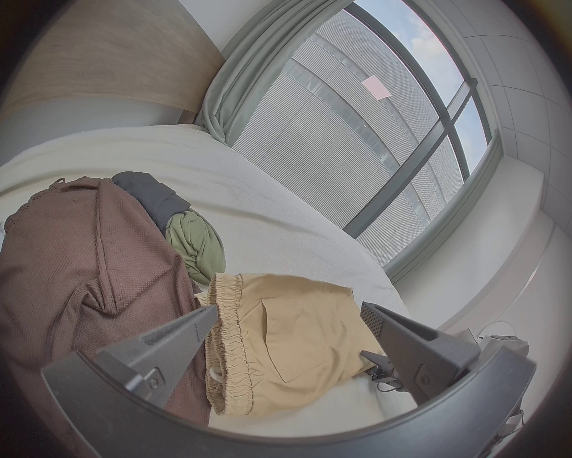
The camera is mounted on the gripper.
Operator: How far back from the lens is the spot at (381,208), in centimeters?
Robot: approximately 128.3 cm
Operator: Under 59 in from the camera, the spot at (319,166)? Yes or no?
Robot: yes
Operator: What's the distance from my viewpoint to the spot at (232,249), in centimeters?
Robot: approximately 31.2 cm
